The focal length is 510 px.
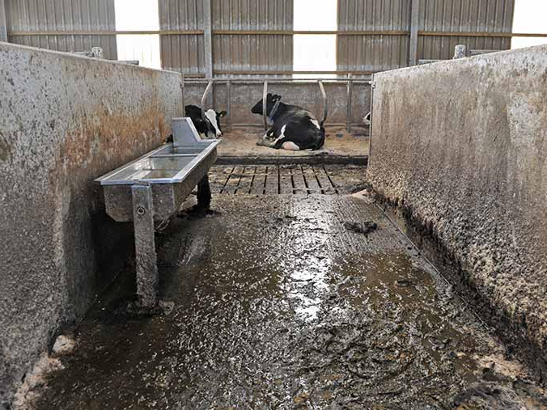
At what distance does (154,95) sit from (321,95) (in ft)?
27.9

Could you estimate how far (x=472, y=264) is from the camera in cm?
269

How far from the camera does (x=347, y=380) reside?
2012 millimetres

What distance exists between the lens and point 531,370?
2.03m

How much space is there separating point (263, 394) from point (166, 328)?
730 millimetres

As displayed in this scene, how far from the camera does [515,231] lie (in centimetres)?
221

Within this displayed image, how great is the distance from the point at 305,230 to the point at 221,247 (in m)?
0.75

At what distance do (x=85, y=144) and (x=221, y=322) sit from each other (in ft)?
3.87

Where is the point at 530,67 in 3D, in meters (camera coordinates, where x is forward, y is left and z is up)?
(2.10, -1.07, 0.57)

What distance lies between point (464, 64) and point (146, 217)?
76.5 inches

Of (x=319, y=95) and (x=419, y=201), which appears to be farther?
(x=319, y=95)

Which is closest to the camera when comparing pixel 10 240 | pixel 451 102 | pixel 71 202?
pixel 10 240

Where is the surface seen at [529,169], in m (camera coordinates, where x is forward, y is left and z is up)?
(2.07, -1.05, 0.15)

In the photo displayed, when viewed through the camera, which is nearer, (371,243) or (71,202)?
(71,202)

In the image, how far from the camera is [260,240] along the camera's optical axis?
152 inches

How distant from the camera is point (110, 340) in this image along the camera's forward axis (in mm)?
2351

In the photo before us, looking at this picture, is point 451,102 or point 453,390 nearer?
point 453,390

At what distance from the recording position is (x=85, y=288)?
2632 millimetres

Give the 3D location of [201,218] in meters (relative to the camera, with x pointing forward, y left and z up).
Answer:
(4.54, 0.65, -0.12)

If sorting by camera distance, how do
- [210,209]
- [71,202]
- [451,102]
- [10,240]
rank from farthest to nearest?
[210,209] > [451,102] > [71,202] > [10,240]

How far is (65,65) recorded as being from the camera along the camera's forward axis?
2.42 metres

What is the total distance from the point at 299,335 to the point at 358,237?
5.58ft

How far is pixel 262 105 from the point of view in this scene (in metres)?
10.5
